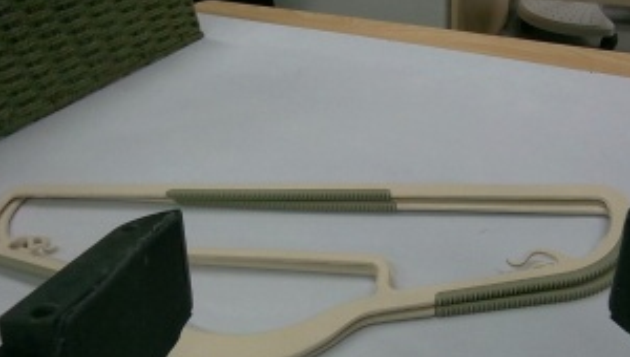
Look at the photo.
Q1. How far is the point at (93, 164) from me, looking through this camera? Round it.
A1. The camera is 37 centimeters from the point at (93, 164).

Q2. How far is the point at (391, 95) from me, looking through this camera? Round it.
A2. The camera is 39 centimeters from the point at (391, 95).

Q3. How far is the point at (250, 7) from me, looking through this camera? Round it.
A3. The camera is 68 centimeters from the point at (250, 7).

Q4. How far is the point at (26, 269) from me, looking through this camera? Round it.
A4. The camera is 29 centimeters from the point at (26, 269).

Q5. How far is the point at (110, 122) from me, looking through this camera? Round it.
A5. The camera is 43 centimeters from the point at (110, 122).

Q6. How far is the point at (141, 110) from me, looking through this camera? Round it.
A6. The camera is 44 centimeters from the point at (141, 110).

